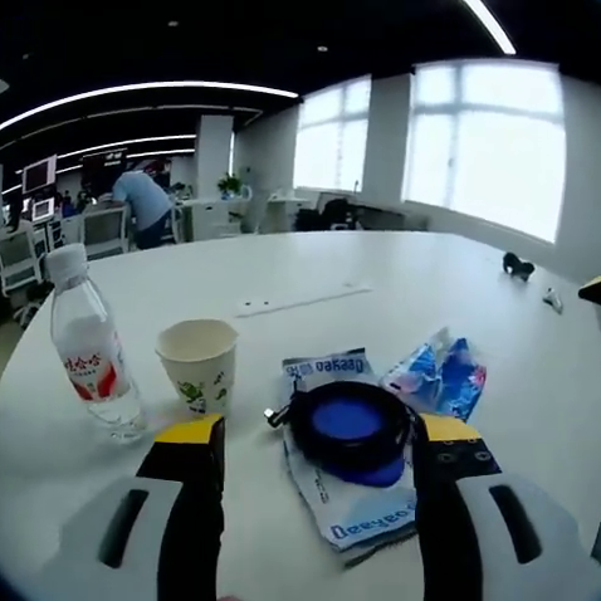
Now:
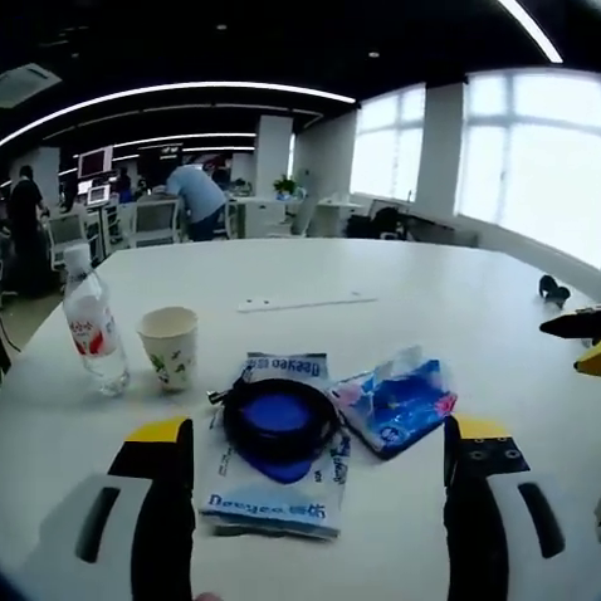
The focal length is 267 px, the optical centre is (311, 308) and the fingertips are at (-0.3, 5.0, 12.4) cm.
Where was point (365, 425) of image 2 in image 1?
[433, 409]
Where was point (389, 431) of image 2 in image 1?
[455, 411]
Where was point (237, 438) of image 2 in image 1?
[318, 456]
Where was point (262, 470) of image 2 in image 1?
[359, 482]
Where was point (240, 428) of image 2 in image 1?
[319, 444]
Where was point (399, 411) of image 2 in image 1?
[450, 391]
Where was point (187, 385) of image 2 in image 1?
[226, 410]
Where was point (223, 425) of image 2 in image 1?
[297, 447]
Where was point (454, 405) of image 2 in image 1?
[485, 376]
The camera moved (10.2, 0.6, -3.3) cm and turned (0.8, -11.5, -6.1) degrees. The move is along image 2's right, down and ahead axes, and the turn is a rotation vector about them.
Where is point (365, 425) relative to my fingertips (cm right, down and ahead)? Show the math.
Same point in image 1: (433, 409)
Lens distortion: too large to triangulate
Depth by eye: about 23.3 cm
Right of the camera: about 5.2 cm
Down from the camera: about 11.1 cm
From the fingertips = (right, down, depth) - fingertips = (5.2, 11.1, 23.3) - (-0.3, 5.0, 12.4) = (5.5, 6.1, 10.9) cm
Between the fingers? no
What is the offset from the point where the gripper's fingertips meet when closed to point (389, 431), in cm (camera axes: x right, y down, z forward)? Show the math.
Same point in image 1: (455, 411)
Lens distortion: too large to triangulate
Depth by eye: about 23.3 cm
Right of the camera: about 7.6 cm
Down from the camera: about 12.0 cm
From the fingertips = (right, down, depth) - fingertips = (7.6, 12.0, 23.3) - (-0.3, 5.0, 12.4) = (7.9, 7.0, 10.9) cm
Between the fingers? no
